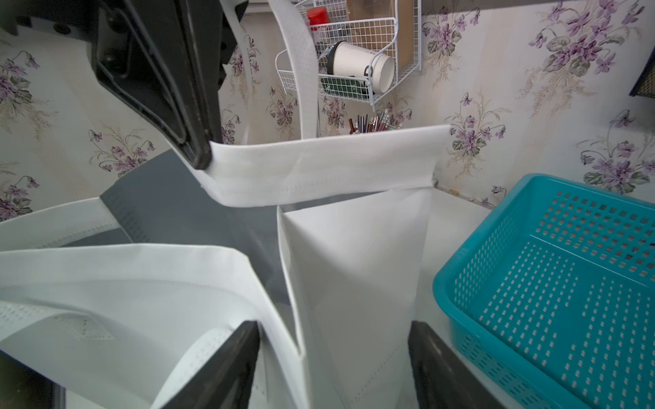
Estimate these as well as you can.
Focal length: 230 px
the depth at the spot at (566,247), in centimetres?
39.6 cm

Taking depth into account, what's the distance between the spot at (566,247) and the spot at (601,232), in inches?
1.9 in

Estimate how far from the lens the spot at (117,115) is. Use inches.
20.2 in

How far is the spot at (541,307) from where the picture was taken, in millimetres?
328 mm

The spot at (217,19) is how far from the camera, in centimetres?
11.5 cm

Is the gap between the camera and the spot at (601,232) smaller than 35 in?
yes

